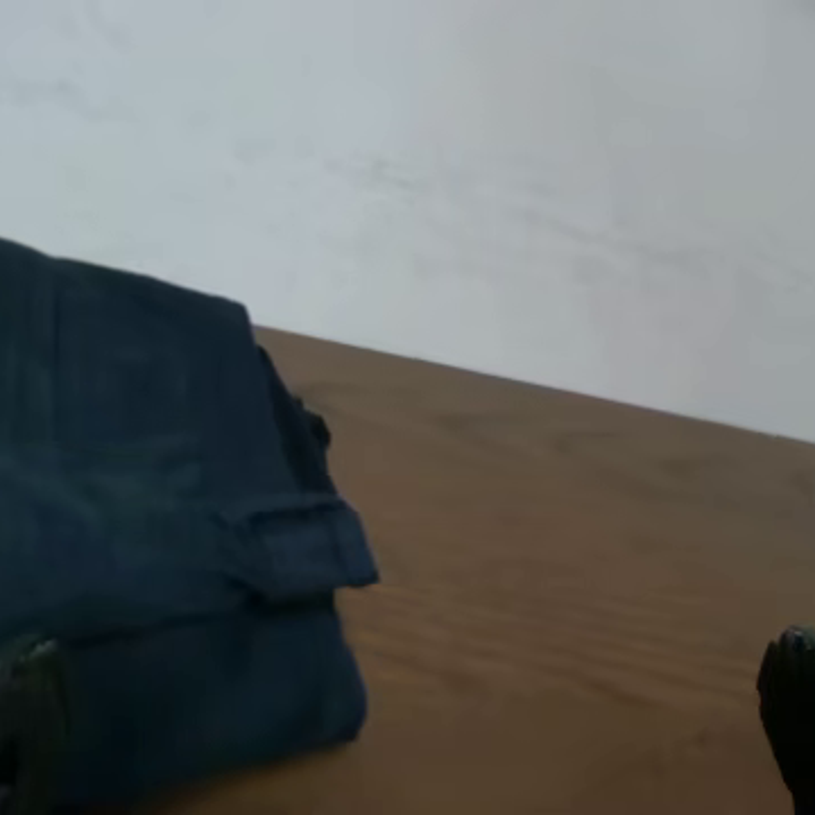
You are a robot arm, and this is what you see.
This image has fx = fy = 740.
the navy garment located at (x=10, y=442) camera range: 261 millimetres.
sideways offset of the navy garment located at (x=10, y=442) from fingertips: Left by 146 millimetres.
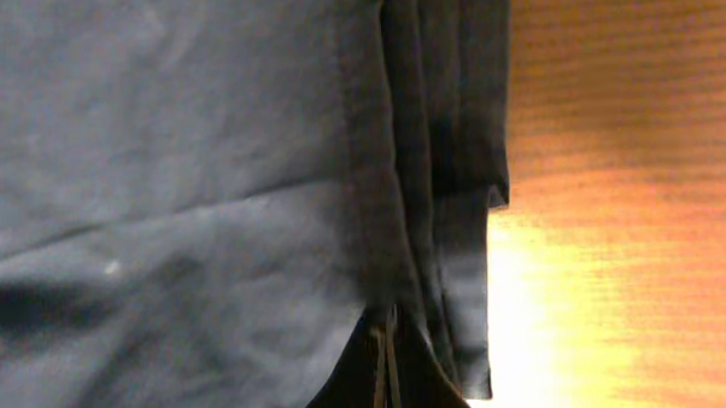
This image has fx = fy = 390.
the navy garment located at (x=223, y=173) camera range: 109 millimetres.
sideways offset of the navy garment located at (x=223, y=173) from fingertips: Left by 44 millimetres.
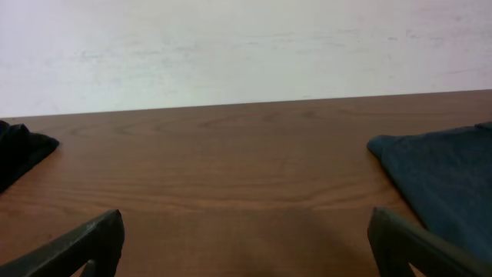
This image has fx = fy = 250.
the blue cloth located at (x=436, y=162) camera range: 333 millimetres.
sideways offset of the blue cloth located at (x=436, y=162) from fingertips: Right by 258 millimetres.
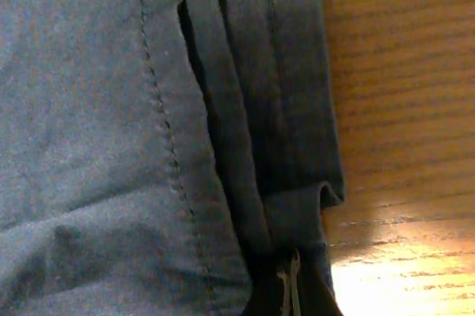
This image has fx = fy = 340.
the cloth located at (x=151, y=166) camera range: 91 millimetres.
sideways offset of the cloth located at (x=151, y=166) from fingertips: Left by 37 millimetres.
